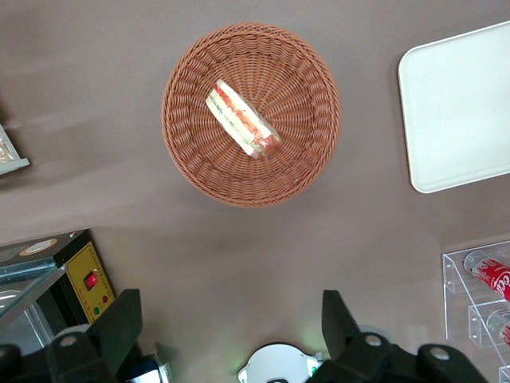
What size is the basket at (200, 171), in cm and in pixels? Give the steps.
Physical span ≈ 28.9 cm
Opposite edges: (251, 23), (251, 207)
Span in pixels = 207 − 23 = 184 px
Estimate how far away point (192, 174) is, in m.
0.530
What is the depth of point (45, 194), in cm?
59.4
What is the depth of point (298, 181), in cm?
54.3
